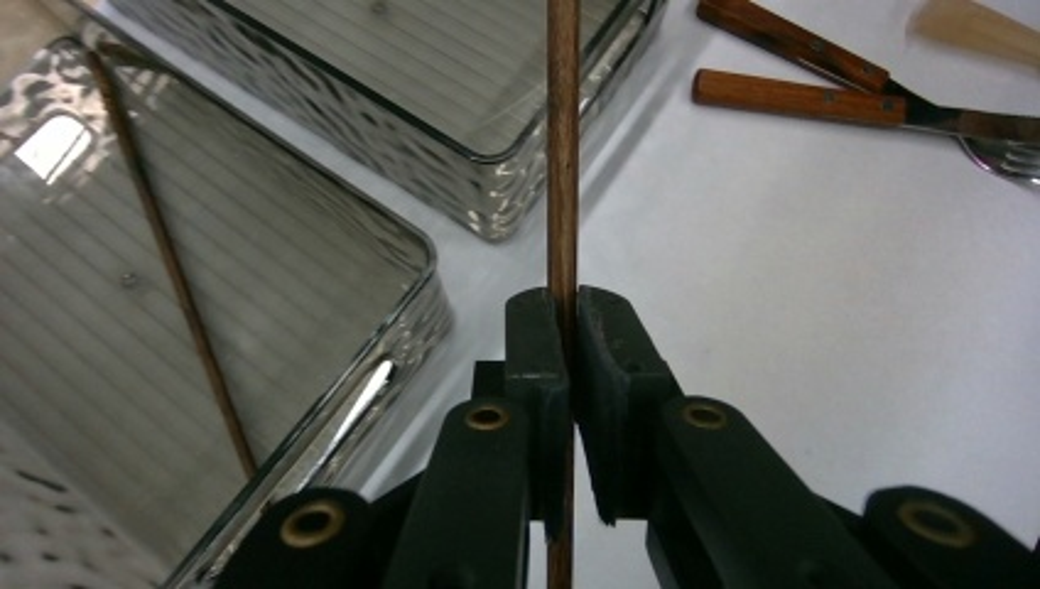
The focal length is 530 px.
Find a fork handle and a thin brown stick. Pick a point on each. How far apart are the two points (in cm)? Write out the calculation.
Fork handle: pixel (749, 92), depth ≈ 25.3 cm
Thin brown stick: pixel (109, 94), depth ≈ 26.2 cm
Difference in the image plane ≈ 31.3 cm
Depth difference = 26.2 - 25.3 = 0.9 cm
Total distance = √(difference in the image plane² + depth difference²) = √(31.3² + 0.9²) = 31.3 cm
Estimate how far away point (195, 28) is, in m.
0.23
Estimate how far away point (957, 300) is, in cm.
23.4
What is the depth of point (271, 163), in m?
0.24
